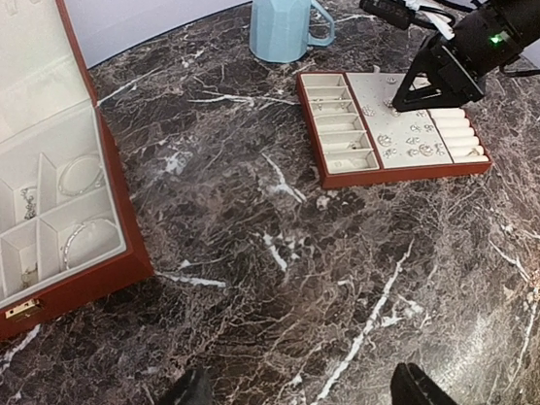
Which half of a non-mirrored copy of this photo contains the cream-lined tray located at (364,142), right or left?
Right.

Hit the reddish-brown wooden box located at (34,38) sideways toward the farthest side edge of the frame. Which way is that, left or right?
Right.

